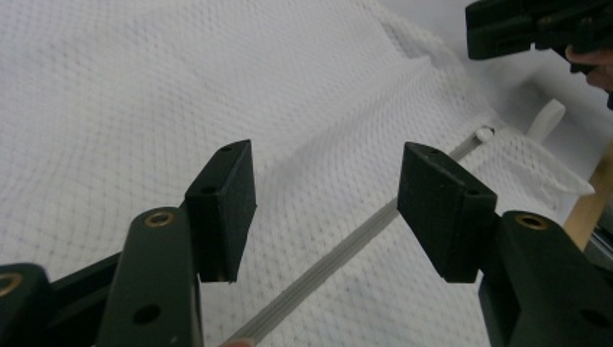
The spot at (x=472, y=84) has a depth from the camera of 269 mm.
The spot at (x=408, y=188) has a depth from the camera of 111 mm.
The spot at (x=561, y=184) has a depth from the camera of 232 mm.
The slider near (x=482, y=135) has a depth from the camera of 231 mm.
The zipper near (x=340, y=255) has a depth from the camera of 178 mm.
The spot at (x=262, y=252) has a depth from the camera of 168 mm.
